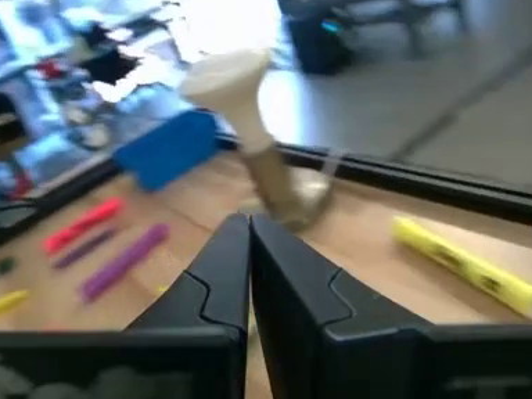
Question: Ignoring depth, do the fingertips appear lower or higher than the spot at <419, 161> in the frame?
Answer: lower

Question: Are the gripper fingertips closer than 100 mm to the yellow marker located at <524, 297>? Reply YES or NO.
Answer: NO

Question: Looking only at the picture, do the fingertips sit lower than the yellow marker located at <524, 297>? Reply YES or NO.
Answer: NO

